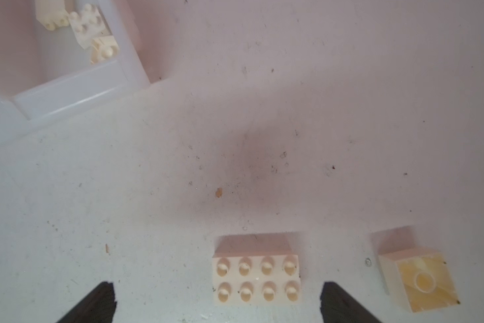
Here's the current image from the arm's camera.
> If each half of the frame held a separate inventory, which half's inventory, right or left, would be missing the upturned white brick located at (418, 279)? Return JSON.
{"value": "left"}
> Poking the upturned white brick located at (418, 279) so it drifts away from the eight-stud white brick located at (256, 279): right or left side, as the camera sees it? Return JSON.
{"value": "left"}
